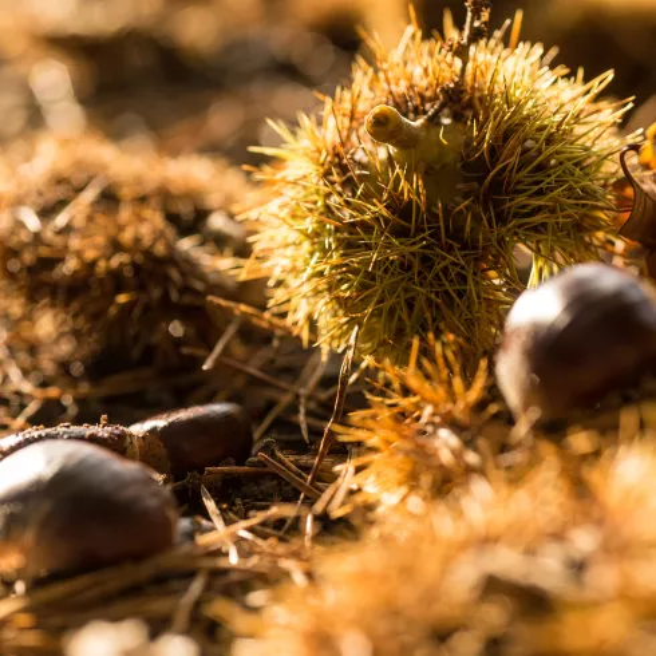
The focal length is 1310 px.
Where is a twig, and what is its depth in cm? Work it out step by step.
Position in the image: (338, 406)
Endpoints: (311, 483), (356, 327)
Span in the image = √((356 - 311)² + (483 - 327)²) = 162 px
Physical span ≈ 3.0 cm
Depth = focal length · physical span / span in the image = 1310 · 3.0 / 162 = 24.3 cm
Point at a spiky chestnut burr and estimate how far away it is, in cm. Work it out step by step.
Position in the image: (435, 193)
Endpoints: (275, 289), (609, 80)
Span in the image = √((609 - 275)² + (289 - 80)²) = 394 px
Physical span ≈ 7.4 cm
Depth = focal length · physical span / span in the image = 1310 · 7.4 / 394 = 24.6 cm
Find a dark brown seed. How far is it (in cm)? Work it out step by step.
Position in the image: (200, 435)
Endpoints: (134, 434), (252, 434)
Span in the image = 252 - 134 = 118 px
Physical span ≈ 2.2 cm
Depth = focal length · physical span / span in the image = 1310 · 2.2 / 118 = 24.4 cm
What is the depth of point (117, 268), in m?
0.297
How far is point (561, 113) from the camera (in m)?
0.250
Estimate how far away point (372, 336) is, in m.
0.251
